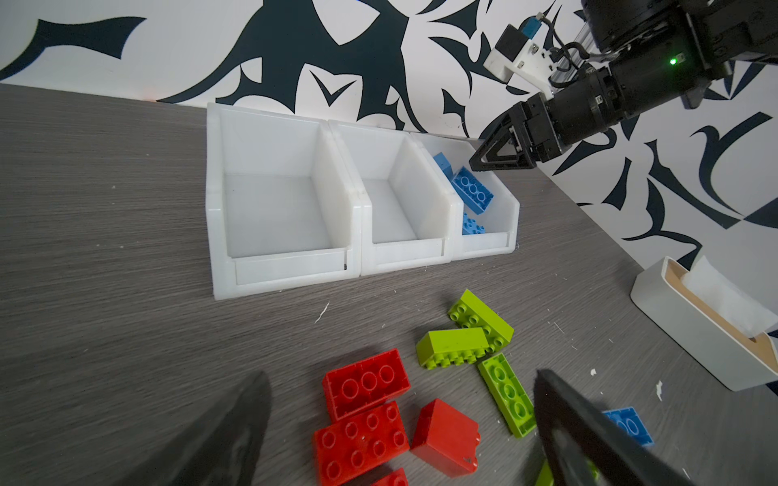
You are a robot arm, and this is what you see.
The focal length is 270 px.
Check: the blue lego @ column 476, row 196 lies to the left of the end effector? No.
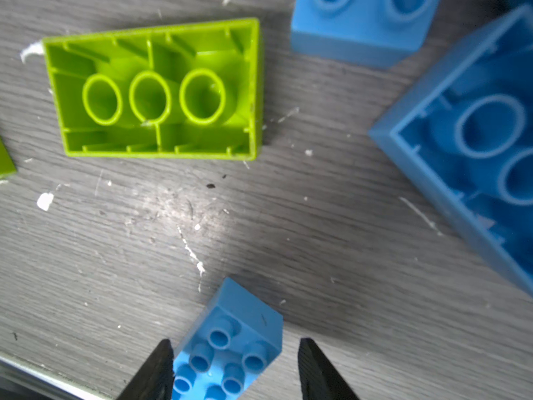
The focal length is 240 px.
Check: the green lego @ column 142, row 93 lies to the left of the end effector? Yes.
